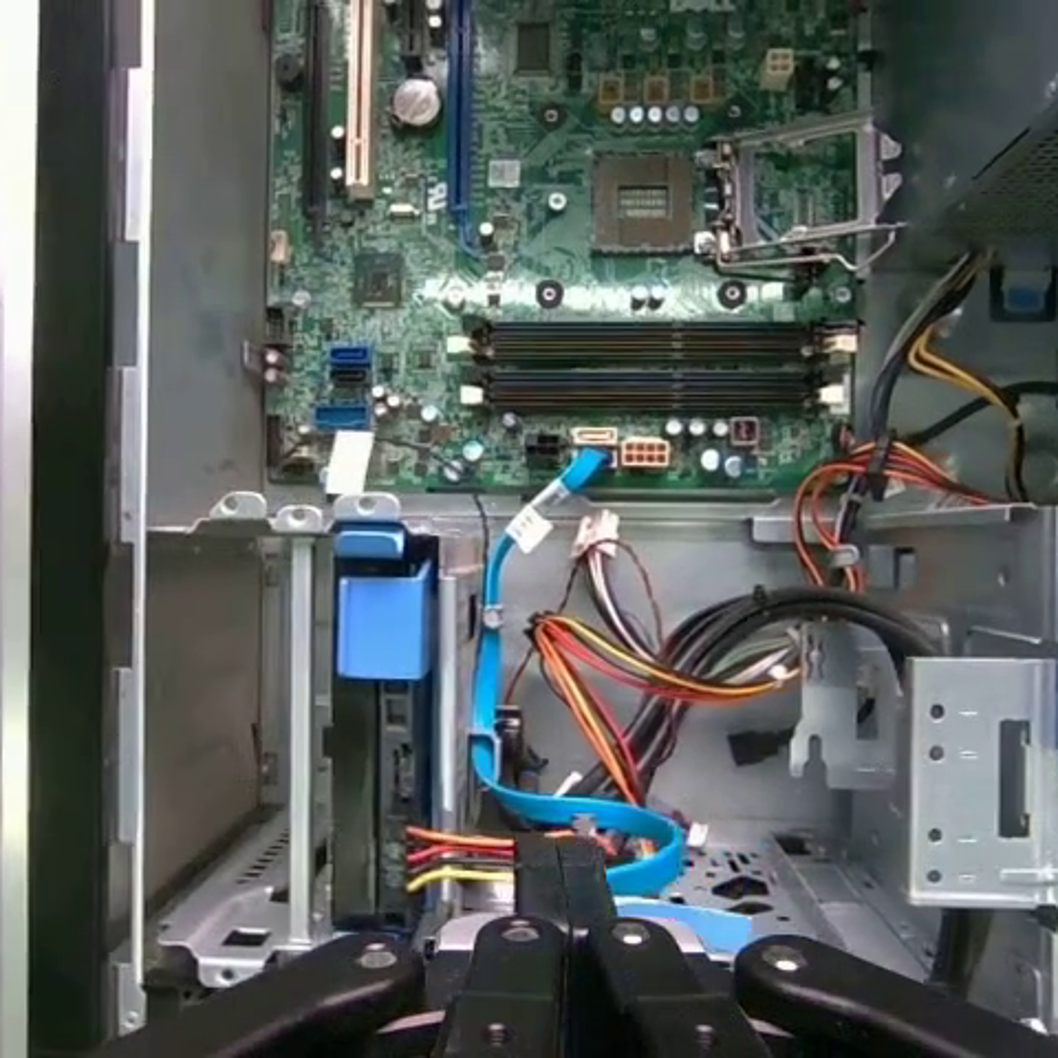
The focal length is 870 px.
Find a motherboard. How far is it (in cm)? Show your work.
Location: (571, 221)
Edge pixels: (270, 247), (854, 247)
Apparent size = 854 − 270 = 584 px
True size ≈ 24.3 cm
Distance = focal length × true size ÷ apparent size = 870 × 24.3 ÷ 584 = 36.2 cm
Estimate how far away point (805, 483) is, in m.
0.343
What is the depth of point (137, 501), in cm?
22.3
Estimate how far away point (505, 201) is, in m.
0.370
